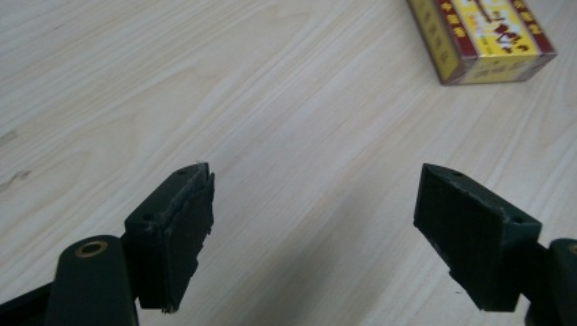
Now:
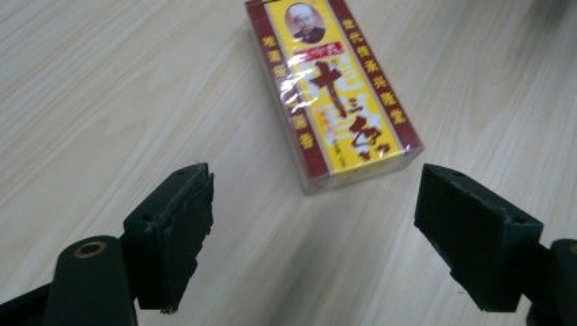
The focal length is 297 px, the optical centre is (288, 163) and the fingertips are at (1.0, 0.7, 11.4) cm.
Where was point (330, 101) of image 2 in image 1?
[477, 10]
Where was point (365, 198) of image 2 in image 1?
[484, 106]
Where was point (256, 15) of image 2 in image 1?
out of view
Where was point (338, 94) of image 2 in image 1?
[484, 7]
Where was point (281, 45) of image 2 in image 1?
out of view
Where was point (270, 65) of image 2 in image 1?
out of view
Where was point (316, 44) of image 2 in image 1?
out of view
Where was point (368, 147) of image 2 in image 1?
[510, 45]
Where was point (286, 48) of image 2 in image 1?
out of view
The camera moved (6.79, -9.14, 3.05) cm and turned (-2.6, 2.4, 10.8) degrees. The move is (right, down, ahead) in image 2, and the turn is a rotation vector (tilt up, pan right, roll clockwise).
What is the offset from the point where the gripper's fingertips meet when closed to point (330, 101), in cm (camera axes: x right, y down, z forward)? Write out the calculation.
In image 1: (477, 10)
Lens distortion: small
Without the rotation = (477, 10) rotated by (2.6, -2.4, -10.8) degrees = (432, -36)
Parallax in y = -36 - 101 = -137 px
Pixels from centre = -36 - 163 = -199 px
Depth = (focal length * move down - pixels from centre * move ahead) / parallax = (297 * (-9.14) - (-199) * 3.05) / (-137) = (-2714.58 - (-606.95)) / (-137) = -2107.63 / (-137) = 15.4 cm
Right of the camera = (x - centre x) * depth / focal length = (330 - 288) * 15.4 / 297 = 2.2 cm
Down from the camera = (y - centre y) * depth / focal length = (101 - 163) * 15.4 / 297 = -3.2 cm
Offset = (right, down, depth) - fingertips = (2.2, -3.2, 15.4) - (1.0, 0.7, 11.4) = (1.2, -3.9, 4.0) cm
Would closing now pinch that exact spot? no
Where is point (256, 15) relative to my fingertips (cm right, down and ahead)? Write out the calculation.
In image 1: out of view, so can't triangulate
Depth by eye ≈ 17.4 cm
Right of the camera = (x - centre x) * depth / focal length = (256 - 288) * 17.4 / 297 = -1.9 cm
Down from the camera = (y - centre y) * depth / focal length = (15 - 163) * 17.4 / 297 = -8.7 cm
Offset = (right, down, depth) - fingertips = (-1.9, -8.7, 17.4) - (1.0, 0.7, 11.4) = (-2.9, -9.4, 6.0) cm
Would closing now pinch that exact spot? no
